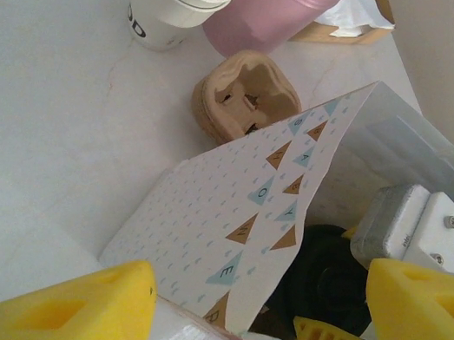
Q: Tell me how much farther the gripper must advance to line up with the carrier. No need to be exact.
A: 31 centimetres
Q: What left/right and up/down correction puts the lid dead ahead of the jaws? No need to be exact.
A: Right by 5 centimetres, down by 11 centimetres
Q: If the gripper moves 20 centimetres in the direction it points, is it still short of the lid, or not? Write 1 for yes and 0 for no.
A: 0
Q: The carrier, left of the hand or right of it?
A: Left
